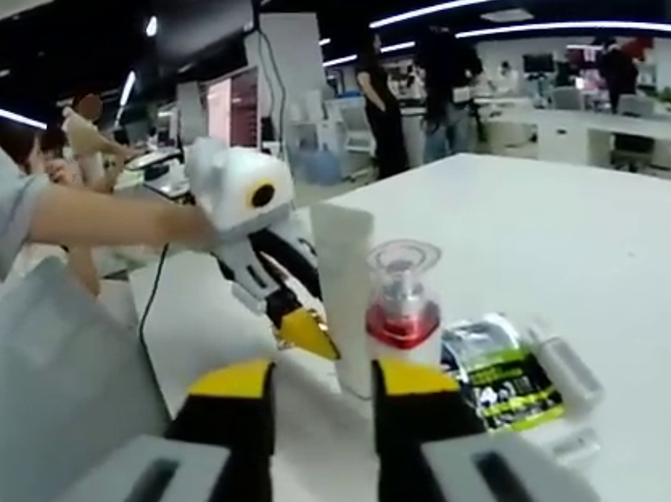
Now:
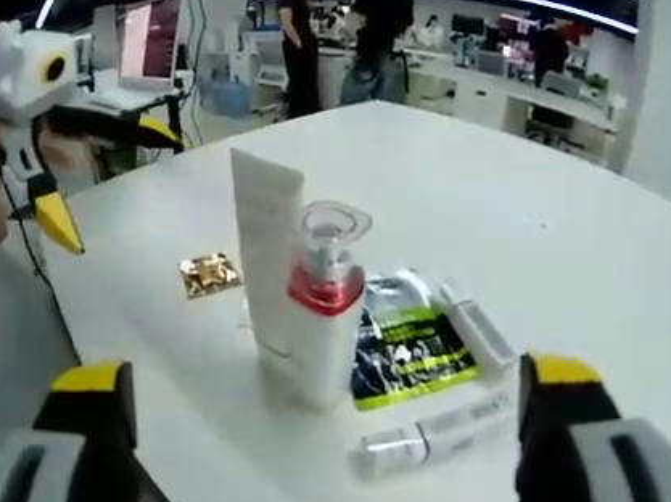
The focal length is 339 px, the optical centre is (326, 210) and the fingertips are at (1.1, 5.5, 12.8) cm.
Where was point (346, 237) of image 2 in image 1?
[417, 269]
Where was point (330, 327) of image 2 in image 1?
[408, 361]
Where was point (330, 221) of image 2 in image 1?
[403, 257]
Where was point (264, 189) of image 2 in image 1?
[339, 231]
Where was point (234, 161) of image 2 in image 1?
[312, 211]
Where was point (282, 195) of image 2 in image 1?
[356, 235]
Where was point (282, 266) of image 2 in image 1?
[360, 305]
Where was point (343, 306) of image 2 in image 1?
[419, 339]
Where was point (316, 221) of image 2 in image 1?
[389, 258]
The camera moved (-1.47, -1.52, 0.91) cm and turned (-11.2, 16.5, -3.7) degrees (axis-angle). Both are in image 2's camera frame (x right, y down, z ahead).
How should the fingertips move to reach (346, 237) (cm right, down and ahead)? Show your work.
In image 1: (417, 269)
Lens distortion: too large to triangulate
Depth: about 16.7 cm
Right of the camera = (x - centre x) * depth / focal length = (346 - 326) * 16.7 / 339 = 1.0 cm
Down from the camera = (y - centre y) * depth / focal length = (237 - 210) * 16.7 / 339 = 1.3 cm
From the fingertips = (right, down, depth) - fingertips = (1.0, 1.3, 16.7) - (1.1, 5.5, 12.8) = (-0.1, -4.2, 3.9) cm
If I closed now, would that point be between the fingertips? no
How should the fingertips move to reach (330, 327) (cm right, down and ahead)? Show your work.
In image 1: (408, 361)
Lens distortion: too large to triangulate
Depth: about 18.2 cm
Right of the camera: about 0.2 cm
Down from the camera: about 6.5 cm
From the fingertips = (right, down, depth) - fingertips = (0.2, 6.5, 18.2) - (1.1, 5.5, 12.8) = (-0.9, 1.0, 5.4) cm
If I closed now, would that point be between the fingertips? no
